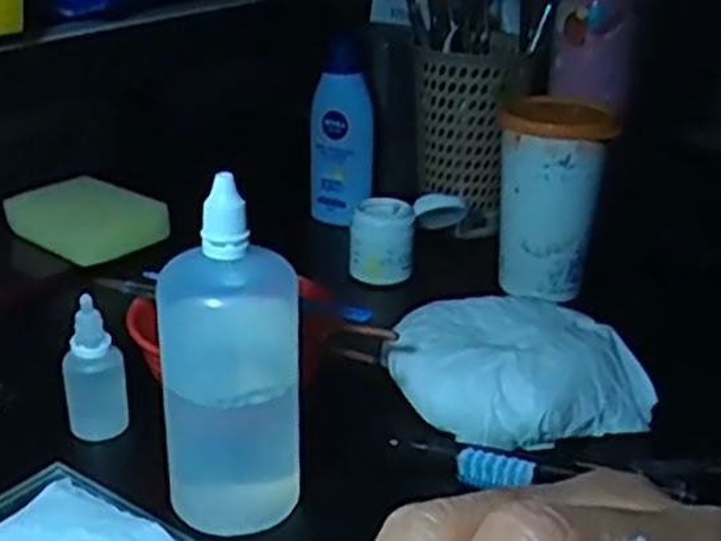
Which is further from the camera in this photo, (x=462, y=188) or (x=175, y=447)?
(x=462, y=188)

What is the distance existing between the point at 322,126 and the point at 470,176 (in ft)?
0.39

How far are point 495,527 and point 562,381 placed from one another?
0.32 metres

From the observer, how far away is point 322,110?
2.368ft

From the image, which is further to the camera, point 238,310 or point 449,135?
point 449,135

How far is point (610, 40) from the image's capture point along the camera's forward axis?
26.69 inches

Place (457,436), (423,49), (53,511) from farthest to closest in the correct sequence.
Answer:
(423,49), (457,436), (53,511)

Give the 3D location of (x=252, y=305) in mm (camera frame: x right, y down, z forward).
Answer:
(-47, 15, 414)

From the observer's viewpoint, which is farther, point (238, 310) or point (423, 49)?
point (423, 49)

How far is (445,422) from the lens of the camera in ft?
1.59

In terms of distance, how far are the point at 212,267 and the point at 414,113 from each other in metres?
0.38

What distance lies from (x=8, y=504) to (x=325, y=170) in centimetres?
39.3

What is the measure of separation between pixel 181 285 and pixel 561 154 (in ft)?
0.95

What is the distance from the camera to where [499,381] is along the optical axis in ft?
1.56

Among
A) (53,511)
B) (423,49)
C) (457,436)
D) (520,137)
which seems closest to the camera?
(53,511)

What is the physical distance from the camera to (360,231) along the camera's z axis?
0.65 meters

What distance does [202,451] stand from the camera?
0.42 meters

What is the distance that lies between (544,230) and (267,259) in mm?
261

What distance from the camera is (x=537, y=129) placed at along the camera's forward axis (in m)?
0.59

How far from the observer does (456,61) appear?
0.68 metres

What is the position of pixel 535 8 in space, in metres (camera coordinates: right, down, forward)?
(0.133, -0.200, 0.731)

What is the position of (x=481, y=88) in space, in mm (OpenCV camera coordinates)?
(87, -131, 691)

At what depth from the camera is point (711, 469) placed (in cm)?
47.0
